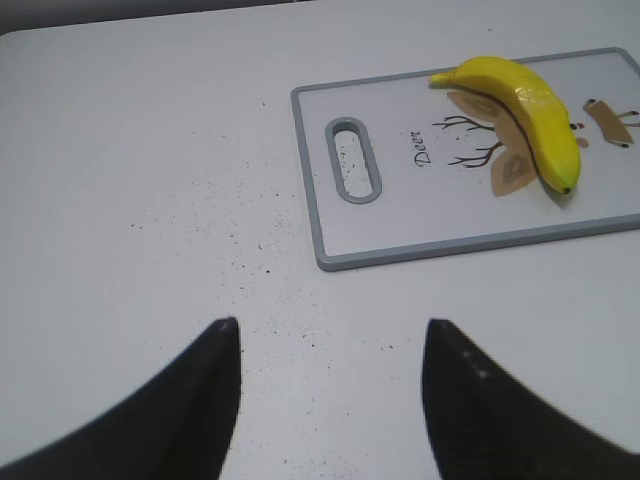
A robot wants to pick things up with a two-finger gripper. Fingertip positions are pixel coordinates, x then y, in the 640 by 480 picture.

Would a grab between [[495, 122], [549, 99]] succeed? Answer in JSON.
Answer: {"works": true}

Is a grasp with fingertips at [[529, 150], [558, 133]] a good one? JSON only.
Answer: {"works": false, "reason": "too_narrow"}

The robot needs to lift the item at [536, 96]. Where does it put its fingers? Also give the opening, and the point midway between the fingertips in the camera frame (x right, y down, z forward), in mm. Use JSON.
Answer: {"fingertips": [[507, 161], [577, 123]], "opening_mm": 84, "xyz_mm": [195, -75, 438]}

